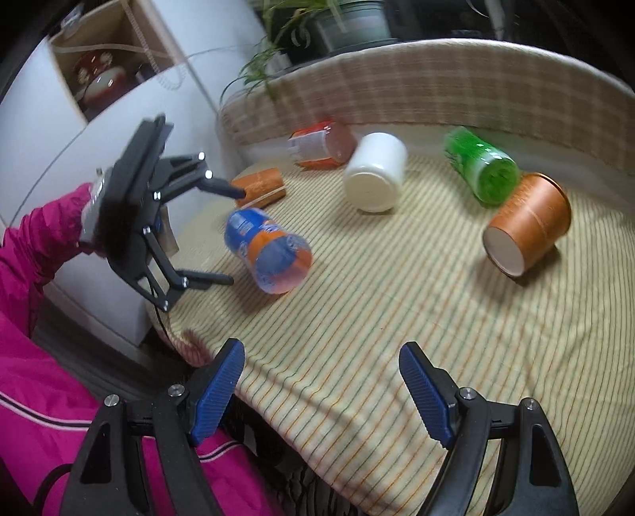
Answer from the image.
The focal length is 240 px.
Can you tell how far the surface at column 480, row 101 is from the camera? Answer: Approximately 21.2cm.
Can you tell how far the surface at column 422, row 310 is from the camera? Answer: Approximately 20.1cm.
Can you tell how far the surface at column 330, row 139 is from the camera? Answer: Approximately 37.1cm.
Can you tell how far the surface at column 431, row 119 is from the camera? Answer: Approximately 28.4cm.
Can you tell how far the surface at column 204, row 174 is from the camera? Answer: Approximately 21.0cm.
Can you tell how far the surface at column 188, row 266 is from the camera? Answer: Approximately 39.4cm.
